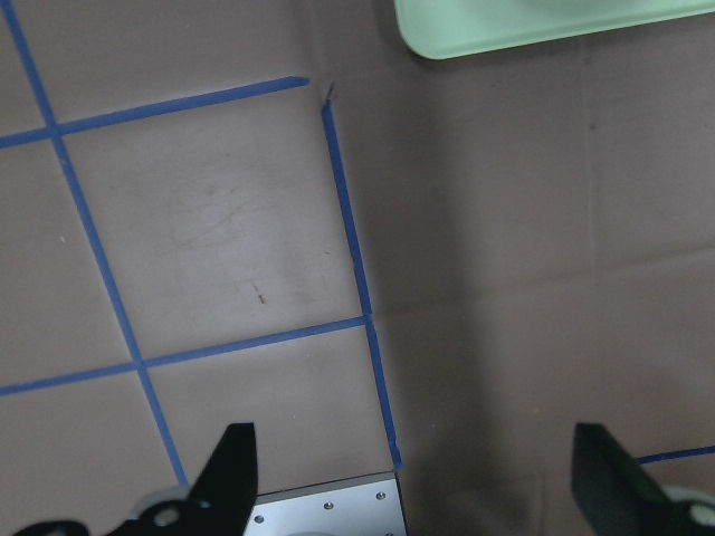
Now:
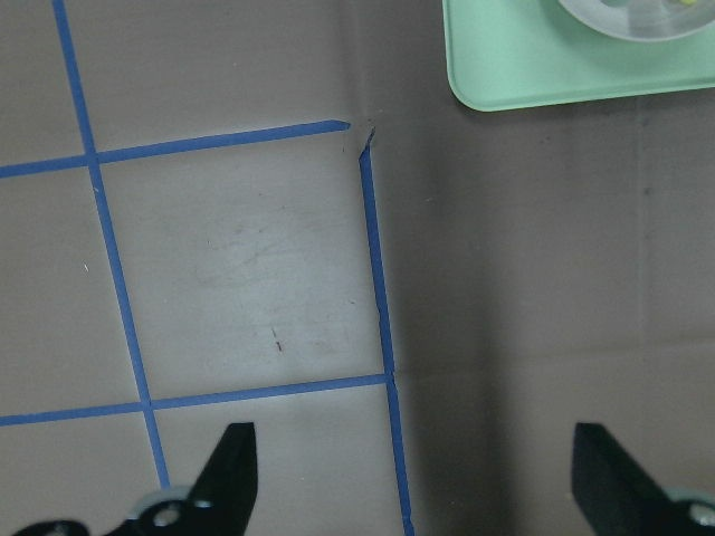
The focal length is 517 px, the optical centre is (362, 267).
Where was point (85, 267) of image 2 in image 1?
[62, 239]
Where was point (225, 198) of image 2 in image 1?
[193, 161]
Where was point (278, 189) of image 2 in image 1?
[245, 148]
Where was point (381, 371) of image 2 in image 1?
[359, 314]
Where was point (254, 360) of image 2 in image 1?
[238, 314]
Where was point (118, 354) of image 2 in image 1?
[106, 320]
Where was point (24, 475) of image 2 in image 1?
[27, 442]
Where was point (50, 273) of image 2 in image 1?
[27, 248]
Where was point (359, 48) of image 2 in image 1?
[312, 2]
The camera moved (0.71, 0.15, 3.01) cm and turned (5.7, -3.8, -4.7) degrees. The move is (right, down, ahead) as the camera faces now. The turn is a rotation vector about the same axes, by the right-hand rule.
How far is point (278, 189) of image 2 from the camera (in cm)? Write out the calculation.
Same point in image 1: (245, 148)
Lens distortion: small
Without the rotation = (245, 148) rotated by (-5.7, 3.8, 4.7) degrees = (290, 195)
Shift in x = 290 - 278 = 12 px
Pixels from centre = 290 - 362 = -72 px
Depth = (focal length * move right - pixels from centre * move ahead) / shift = (517 * 0.71 - (-72) * 3.01) / 12 = (367.07 - (-216.72)) / 12 = 583.79 / 12 = 48.6 cm
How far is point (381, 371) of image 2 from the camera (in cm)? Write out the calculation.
Same point in image 1: (359, 314)
Lens distortion: small
Without the rotation = (359, 314) rotated by (-5.7, 3.8, 4.7) degrees = (387, 368)
Shift in x = 387 - 381 = 6 px, too small to triangulate
Estimated depth ≈ 53.1 cm
